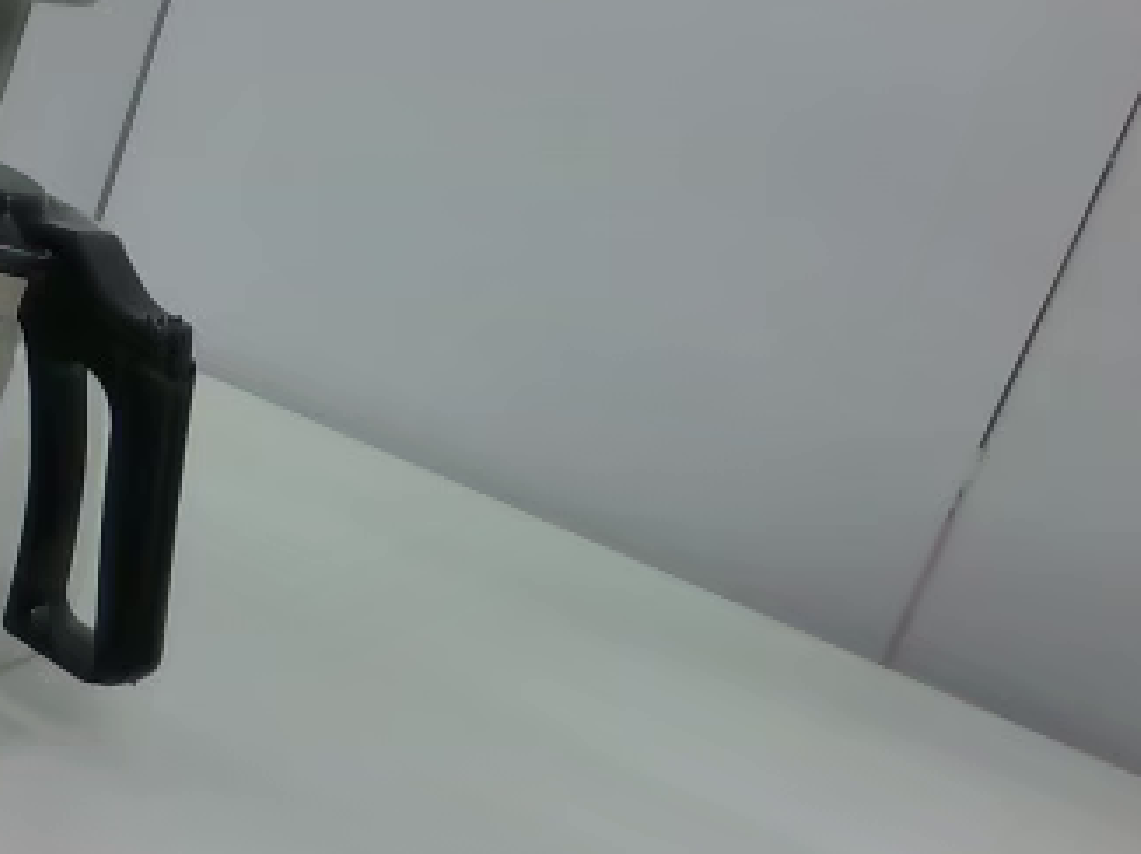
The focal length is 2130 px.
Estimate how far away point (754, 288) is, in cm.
86.4
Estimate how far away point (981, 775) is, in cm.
75.3
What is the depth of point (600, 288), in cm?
88.1
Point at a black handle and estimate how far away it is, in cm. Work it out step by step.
Pixel: (96, 323)
Endpoints: (98, 684), (102, 229)
Span in pixels = sqrt((102 - 98)^2 + (684 - 229)^2) = 455 px
Real span ≈ 10.9 cm
Depth = focal length * real span / span in pixels = 2130 * 10.9 / 455 = 51.0 cm
